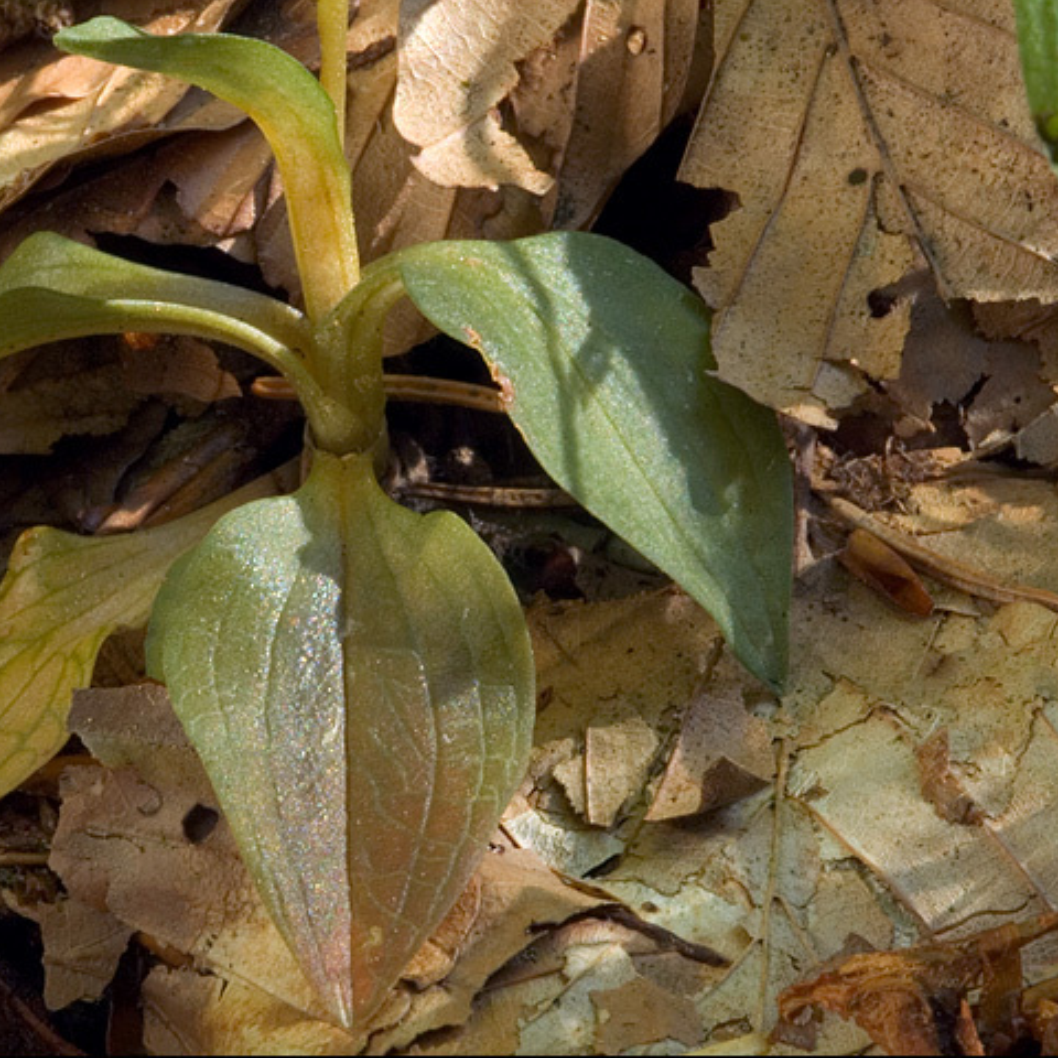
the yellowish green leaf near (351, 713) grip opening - 2.9 centimetres
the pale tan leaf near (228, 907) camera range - 19.2 centimetres
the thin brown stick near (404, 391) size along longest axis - 2.4 centimetres
